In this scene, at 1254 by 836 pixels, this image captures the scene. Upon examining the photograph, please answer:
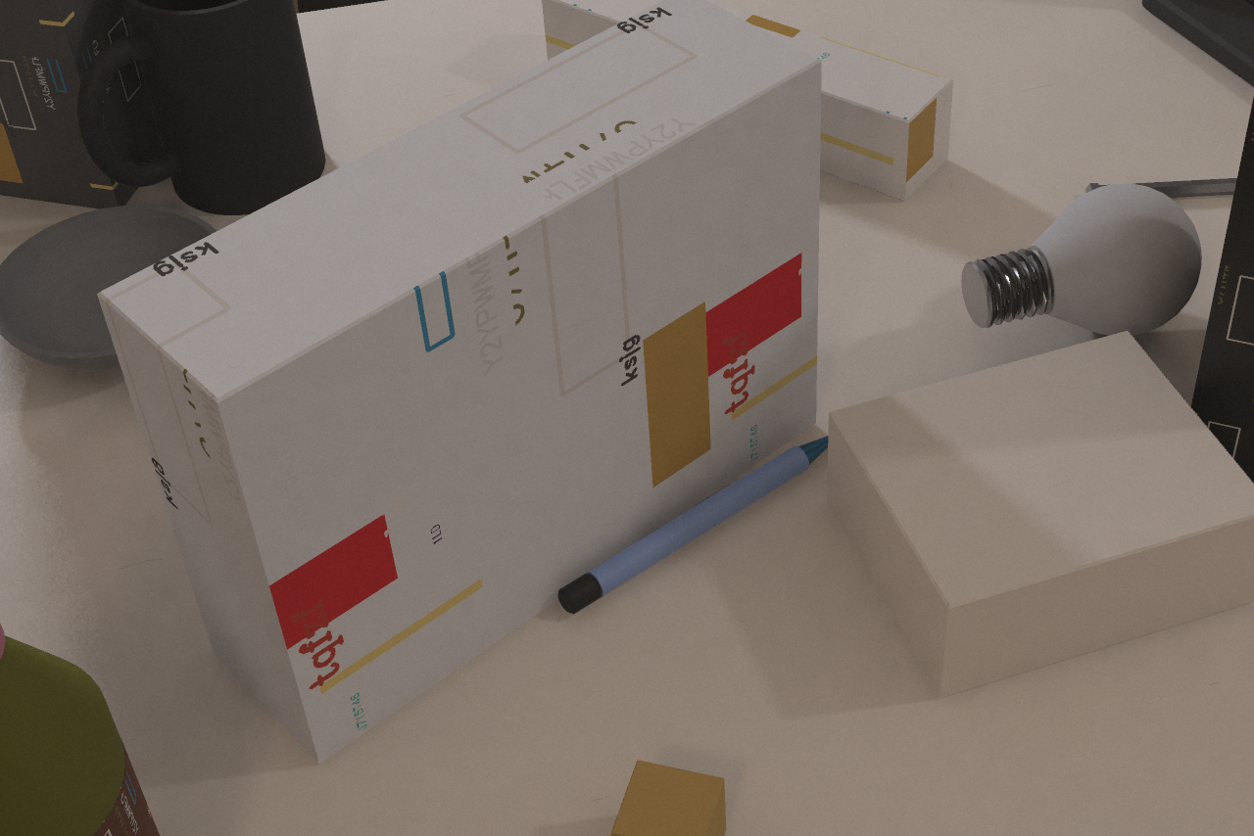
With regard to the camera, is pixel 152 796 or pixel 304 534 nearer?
pixel 304 534

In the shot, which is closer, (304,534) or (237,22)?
(304,534)

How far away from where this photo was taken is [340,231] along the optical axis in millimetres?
533

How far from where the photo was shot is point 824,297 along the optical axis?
2.432 feet

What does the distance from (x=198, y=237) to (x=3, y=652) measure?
342 mm

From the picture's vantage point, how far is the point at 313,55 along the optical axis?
2.925 ft

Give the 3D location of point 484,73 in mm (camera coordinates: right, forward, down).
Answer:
(-66, 871, -159)

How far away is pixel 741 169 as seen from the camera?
22.95 inches

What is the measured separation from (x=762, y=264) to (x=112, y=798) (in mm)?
269

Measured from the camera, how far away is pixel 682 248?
583mm

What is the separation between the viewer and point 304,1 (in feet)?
8.85

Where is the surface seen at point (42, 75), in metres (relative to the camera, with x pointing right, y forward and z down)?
(-0.237, 0.767, -0.139)

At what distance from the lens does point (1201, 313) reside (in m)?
0.72

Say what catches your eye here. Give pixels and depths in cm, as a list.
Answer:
- bulb (1095, 266): 67.9 cm
- pen (689, 526): 64.4 cm

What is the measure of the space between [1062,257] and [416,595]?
10.63 inches

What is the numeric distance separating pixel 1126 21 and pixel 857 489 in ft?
1.18

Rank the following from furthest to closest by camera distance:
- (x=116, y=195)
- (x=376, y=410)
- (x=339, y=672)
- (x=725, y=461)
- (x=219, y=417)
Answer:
(x=116, y=195) > (x=725, y=461) > (x=339, y=672) > (x=376, y=410) > (x=219, y=417)

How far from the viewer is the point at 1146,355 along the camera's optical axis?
2.102 feet
